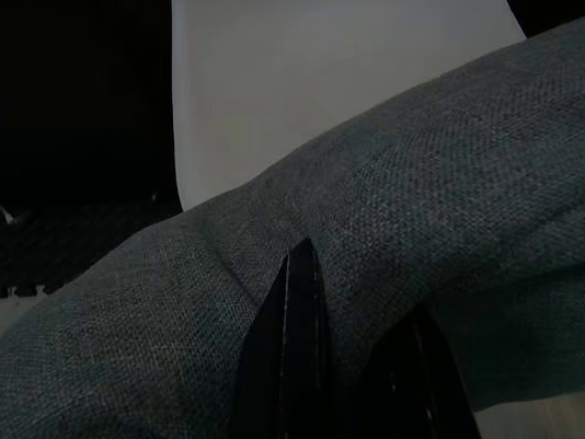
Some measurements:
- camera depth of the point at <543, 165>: 2.8 inches
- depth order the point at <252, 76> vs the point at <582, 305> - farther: the point at <252, 76>
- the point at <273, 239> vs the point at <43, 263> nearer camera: the point at <273, 239>
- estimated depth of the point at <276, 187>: 5.2 inches
